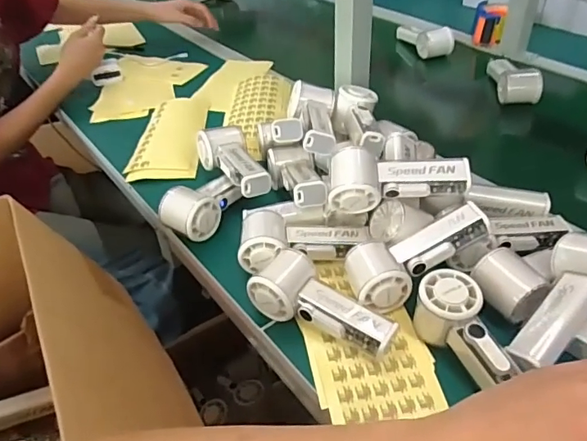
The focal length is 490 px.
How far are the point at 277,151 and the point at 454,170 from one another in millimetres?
249

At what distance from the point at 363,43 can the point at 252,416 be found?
2.042 ft

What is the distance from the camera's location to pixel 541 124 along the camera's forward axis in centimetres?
86.2

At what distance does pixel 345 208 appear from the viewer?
0.556 m

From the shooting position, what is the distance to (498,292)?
49.0 cm

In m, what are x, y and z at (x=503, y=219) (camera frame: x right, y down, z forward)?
(0.247, -0.001, 0.580)

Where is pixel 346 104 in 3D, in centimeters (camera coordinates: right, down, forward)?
(7.5, -16.4, 70.2)

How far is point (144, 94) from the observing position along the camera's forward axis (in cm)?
97.2

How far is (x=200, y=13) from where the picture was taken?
1118 mm

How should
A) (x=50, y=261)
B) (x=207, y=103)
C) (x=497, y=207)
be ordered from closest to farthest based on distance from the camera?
(x=50, y=261), (x=497, y=207), (x=207, y=103)

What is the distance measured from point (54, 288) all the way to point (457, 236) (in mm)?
405

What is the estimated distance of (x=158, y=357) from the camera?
0.559 meters

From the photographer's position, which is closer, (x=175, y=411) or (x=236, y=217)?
(x=175, y=411)

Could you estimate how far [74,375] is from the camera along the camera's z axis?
1.336ft

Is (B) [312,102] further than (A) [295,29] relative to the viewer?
No

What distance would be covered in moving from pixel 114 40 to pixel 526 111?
3.082 ft

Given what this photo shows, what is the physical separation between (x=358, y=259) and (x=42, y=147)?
895 millimetres

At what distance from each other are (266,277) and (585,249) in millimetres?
309

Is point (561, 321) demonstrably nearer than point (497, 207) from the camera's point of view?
Yes

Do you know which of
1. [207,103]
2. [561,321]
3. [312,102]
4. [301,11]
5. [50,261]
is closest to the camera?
[561,321]

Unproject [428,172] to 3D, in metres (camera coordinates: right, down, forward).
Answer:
(0.148, -0.053, 0.543)

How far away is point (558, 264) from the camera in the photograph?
1.595ft

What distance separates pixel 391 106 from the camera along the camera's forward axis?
1866 millimetres
